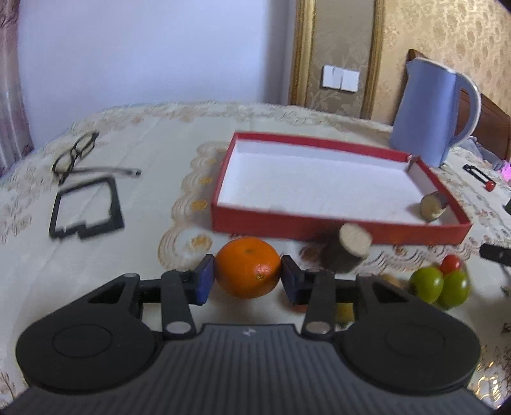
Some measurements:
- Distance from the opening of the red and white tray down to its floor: 0.03 m
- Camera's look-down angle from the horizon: 38 deg
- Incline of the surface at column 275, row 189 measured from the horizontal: 1 deg
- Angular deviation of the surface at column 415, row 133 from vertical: 4 deg
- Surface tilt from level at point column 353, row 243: 12 deg
